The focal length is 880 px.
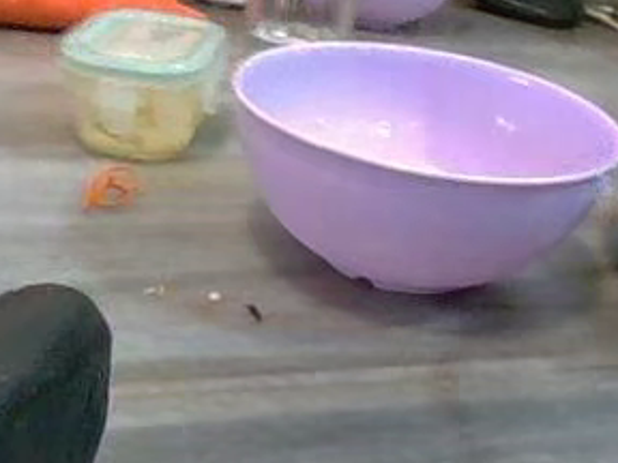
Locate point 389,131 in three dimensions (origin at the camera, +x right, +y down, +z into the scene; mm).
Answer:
(35, -43, 384)

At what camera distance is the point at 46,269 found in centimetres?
30.9

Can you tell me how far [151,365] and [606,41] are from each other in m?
0.60

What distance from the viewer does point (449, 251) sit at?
283 mm

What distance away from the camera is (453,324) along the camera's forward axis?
0.31 m

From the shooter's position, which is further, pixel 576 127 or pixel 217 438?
pixel 576 127

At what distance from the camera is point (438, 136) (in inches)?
15.10

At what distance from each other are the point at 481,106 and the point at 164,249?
0.493 feet

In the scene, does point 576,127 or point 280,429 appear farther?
point 576,127

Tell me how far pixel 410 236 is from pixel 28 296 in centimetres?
19.4

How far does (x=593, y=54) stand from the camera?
697mm

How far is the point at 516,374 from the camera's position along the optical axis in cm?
28.6

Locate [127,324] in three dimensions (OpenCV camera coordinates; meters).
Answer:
(-0.059, 0.030, 0.284)

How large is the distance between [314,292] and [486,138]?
0.11m

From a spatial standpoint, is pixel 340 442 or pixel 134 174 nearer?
pixel 340 442

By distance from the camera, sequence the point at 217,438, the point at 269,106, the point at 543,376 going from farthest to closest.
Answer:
the point at 269,106 > the point at 543,376 > the point at 217,438

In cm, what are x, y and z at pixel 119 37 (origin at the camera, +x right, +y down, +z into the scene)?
(-8.6, -8.8, 40.7)

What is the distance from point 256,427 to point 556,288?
14.9cm

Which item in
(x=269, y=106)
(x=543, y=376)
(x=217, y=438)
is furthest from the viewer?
(x=269, y=106)

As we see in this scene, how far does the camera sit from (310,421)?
253 millimetres

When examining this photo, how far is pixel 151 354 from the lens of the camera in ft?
0.89

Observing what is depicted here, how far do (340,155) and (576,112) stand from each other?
0.13 meters

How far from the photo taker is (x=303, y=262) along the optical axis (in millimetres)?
334
